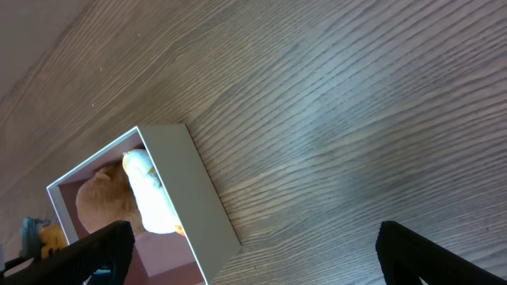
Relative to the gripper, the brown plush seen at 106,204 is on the left.
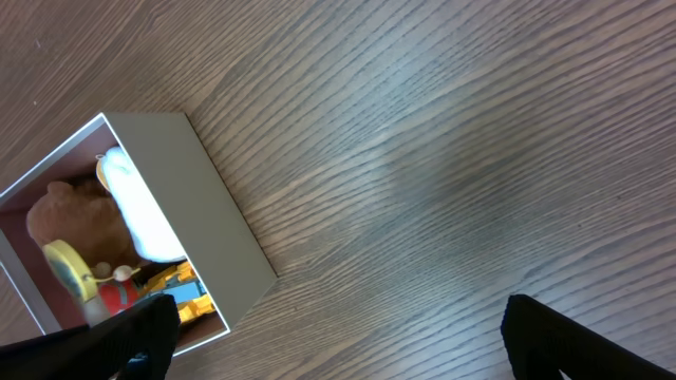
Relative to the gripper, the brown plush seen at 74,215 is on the left.
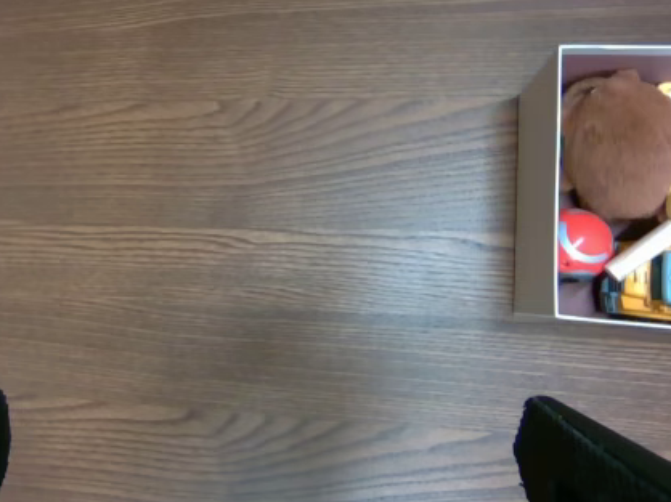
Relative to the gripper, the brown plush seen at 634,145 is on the right.
